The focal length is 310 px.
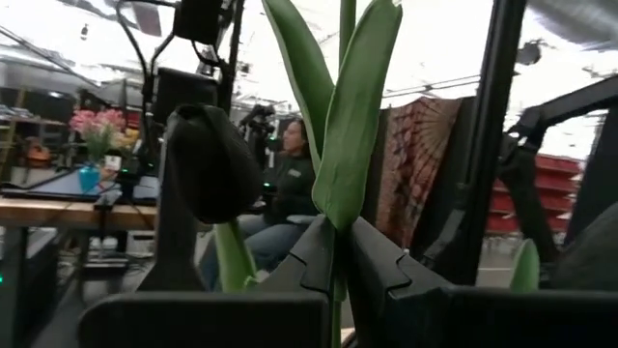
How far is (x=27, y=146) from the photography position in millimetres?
4395

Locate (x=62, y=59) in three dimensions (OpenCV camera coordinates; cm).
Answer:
(-345.5, -162.5, 429.8)

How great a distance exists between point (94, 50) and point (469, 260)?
5460 millimetres

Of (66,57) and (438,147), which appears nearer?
(438,147)

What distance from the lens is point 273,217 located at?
6.029ft

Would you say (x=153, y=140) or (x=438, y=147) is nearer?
(x=153, y=140)

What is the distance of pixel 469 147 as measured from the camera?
16.09 inches

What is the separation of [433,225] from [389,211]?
0.532 meters

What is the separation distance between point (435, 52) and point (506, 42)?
3.812 metres

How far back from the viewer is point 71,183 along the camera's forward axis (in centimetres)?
142.1

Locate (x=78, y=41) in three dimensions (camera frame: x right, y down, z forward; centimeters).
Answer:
(-323.2, -188.3, 430.5)

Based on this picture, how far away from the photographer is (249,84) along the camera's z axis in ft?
15.467

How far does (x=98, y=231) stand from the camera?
44.75 inches

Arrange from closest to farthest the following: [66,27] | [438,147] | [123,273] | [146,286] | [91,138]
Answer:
1. [146,286]
2. [91,138]
3. [123,273]
4. [438,147]
5. [66,27]

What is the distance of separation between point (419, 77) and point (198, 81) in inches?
159.22

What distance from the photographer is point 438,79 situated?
12.788 ft

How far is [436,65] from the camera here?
12.536 feet
